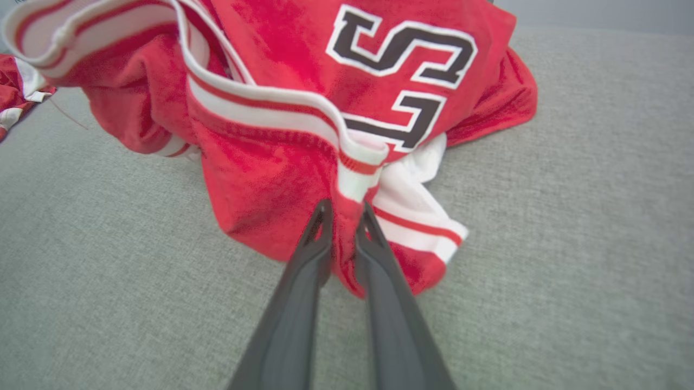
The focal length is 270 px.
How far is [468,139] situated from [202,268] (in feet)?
0.519

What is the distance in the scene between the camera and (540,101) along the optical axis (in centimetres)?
16.3

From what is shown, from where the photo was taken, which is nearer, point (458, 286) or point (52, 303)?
point (458, 286)

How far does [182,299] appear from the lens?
129 mm

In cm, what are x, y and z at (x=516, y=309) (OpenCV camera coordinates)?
(6.6, 4.6, 10.0)

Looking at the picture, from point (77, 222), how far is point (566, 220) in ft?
0.942

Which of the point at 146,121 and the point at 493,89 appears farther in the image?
the point at 493,89

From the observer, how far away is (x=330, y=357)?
0.104 m

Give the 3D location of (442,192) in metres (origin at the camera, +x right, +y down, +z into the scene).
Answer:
(0.049, 0.000, 0.134)

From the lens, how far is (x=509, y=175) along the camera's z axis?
134mm

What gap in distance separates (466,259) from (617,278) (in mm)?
58

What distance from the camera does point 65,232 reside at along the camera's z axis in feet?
0.560

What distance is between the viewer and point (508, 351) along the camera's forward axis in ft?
0.307

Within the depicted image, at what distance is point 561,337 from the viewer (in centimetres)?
9.3

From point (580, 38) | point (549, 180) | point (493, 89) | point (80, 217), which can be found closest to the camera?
point (549, 180)

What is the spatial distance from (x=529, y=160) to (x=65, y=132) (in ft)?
1.289

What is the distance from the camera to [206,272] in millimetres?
133

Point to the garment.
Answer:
[260,119]
